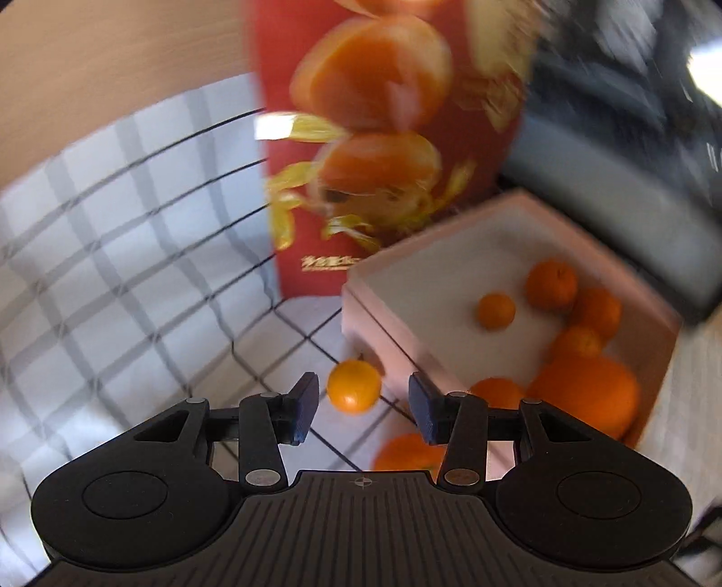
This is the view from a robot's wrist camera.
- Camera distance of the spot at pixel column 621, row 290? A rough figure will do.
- Somewhere near 22 centimetres.
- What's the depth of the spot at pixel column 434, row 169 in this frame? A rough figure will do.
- Close to 22 centimetres.
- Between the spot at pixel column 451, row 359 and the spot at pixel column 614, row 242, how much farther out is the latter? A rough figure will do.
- Something like 6 centimetres.
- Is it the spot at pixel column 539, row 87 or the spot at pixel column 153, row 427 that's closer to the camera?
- Going with the spot at pixel column 153, row 427.
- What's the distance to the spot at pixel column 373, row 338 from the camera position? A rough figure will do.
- I'd estimate 18 centimetres.
